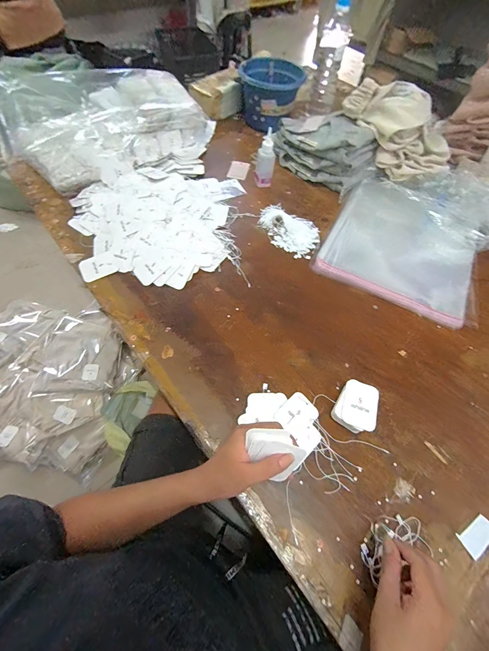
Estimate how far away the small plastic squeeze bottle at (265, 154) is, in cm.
68.3
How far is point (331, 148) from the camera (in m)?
0.68
